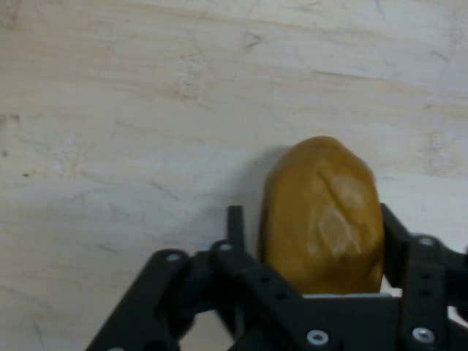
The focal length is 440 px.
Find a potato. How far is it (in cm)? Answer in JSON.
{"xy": [321, 211], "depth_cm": 16.4}
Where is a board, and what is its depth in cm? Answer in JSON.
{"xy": [146, 109], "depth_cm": 20.8}
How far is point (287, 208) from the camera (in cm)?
16.9
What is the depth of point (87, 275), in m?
0.192
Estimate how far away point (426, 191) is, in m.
0.209
